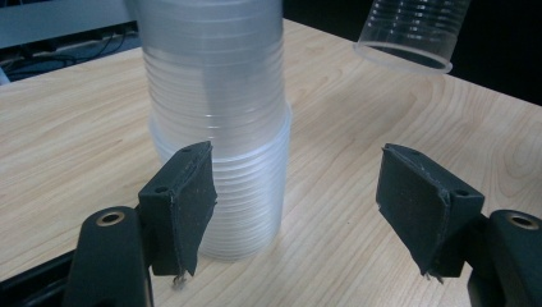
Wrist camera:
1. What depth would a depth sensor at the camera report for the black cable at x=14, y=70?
1.512 meters
